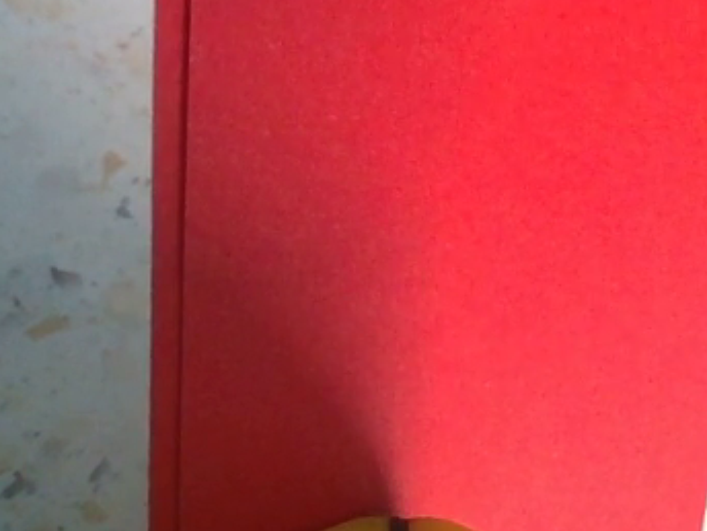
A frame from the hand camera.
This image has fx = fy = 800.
Operator: 0.15m: is the spot at pixel (387, 157) farther than that from the camera? Return a boolean.
Robot: false
Operator: What's the depth of the spot at pixel (475, 285) in this frame, in m? Answer in a sentence.
Robot: I'd estimate 0.092m.
Operator: Relative to the camera, is the spot at pixel (7, 416) farther off than the spot at pixel (555, 250)? Return a boolean.
Robot: false
Operator: Quick one: depth of the spot at pixel (601, 52), in m? Answer in a sentence.
Robot: It's roughly 0.096m from the lens.
Operator: Measure the spot at pixel (107, 87) to the spot at pixel (601, 52), straight line. [m] Tell me briefly.
Robot: Around 0.060m, point to point.
Operator: What depth would a depth sensor at the camera report for the spot at pixel (107, 87), in m? Tell me briefly.
Robot: Close to 0.065m.
